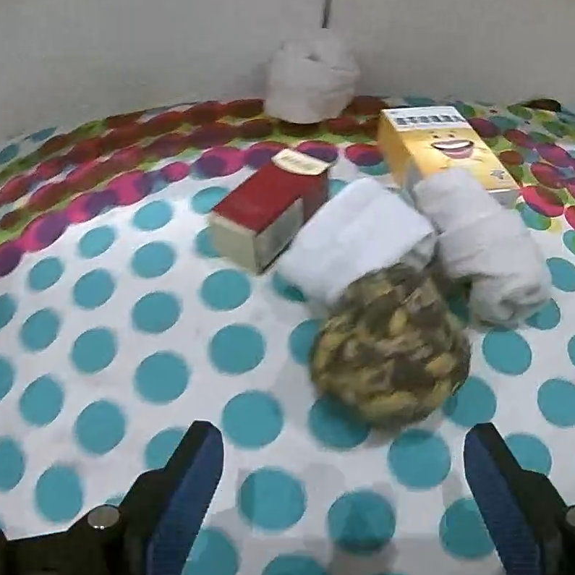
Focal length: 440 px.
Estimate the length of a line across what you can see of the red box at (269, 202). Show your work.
True size ≈ 6.7 cm
Endpoints: (223, 257), (309, 157)
Size in pixels = sqrt((309 - 223)^2 + (257 - 157)^2) = 132 px
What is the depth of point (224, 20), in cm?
26.0
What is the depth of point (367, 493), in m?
0.15
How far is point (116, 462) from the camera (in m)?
0.15
